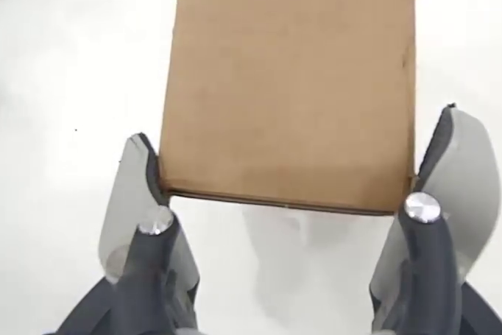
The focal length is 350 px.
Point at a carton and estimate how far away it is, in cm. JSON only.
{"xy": [291, 84], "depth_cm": 10.5}
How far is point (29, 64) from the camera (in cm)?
25.8
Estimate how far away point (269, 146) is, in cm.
10.4
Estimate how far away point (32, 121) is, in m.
0.25
